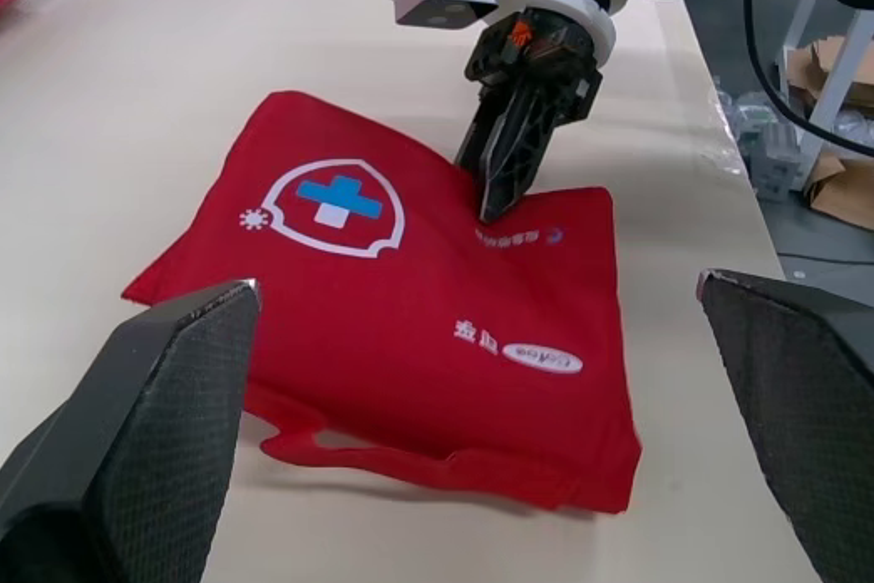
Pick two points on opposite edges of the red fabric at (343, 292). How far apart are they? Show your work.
True size ≈ 16.9 cm
Edges: (179, 240), (625, 383)
Apparent size = √((625 − 179)² + (383 − 240)²) = 468 px
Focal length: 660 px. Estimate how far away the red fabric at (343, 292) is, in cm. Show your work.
Distance from the camera = focal length × true size ÷ apparent size = 660 × 16.9 ÷ 468 = 23.8 cm
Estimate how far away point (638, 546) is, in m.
0.23
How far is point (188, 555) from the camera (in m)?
0.07
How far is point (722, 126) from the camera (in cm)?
42.9
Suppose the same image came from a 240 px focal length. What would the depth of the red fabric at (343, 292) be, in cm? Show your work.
Distance from the camera = focal length × true size ÷ apparent size = 240 × 16.9 ÷ 468 = 8.7 cm
